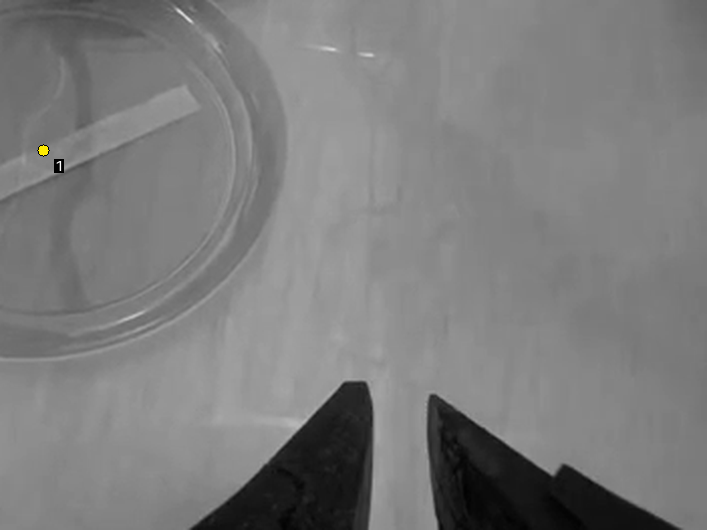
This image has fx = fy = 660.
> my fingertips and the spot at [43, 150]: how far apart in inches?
6.9 inches.
